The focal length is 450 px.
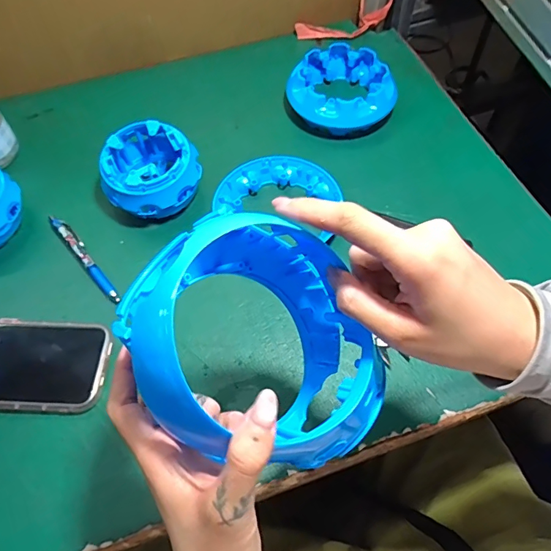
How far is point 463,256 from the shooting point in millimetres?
215

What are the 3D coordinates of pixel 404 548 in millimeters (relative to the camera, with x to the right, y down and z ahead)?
(141, 298, 487)

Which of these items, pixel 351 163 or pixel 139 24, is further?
pixel 139 24

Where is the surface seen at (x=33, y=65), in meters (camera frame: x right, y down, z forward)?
(-0.322, -0.279, 0.594)

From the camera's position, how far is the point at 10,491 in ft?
1.185

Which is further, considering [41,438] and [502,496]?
[502,496]

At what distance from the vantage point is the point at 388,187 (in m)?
0.530

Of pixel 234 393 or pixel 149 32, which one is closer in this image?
pixel 234 393

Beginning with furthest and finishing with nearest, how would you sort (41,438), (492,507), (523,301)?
(492,507)
(41,438)
(523,301)

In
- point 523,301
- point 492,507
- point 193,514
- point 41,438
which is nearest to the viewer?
point 193,514

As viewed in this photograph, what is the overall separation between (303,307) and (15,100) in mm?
539

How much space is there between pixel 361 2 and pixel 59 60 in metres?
0.437

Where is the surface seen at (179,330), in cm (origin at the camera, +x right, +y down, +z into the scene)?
(-9.4, 5.4, 43.3)

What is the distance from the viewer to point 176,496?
8.48 inches

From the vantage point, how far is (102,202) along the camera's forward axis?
522mm

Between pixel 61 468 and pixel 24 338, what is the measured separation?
0.433 ft

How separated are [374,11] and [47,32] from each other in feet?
1.483

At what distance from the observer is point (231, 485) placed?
0.192m

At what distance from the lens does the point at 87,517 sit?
348 mm

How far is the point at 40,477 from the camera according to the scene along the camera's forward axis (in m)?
0.363

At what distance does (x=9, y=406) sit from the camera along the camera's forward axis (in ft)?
1.300

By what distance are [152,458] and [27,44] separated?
58.3 cm

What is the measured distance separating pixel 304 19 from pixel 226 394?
552 millimetres
